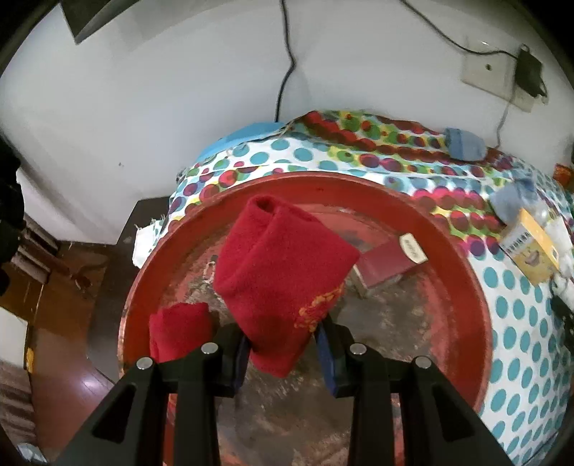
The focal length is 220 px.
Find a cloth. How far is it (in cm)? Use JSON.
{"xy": [282, 271], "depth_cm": 7.9}
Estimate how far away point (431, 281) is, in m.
0.170
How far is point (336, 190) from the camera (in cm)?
21.1
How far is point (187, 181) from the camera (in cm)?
27.5
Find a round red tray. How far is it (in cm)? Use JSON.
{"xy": [435, 313], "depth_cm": 15.5}
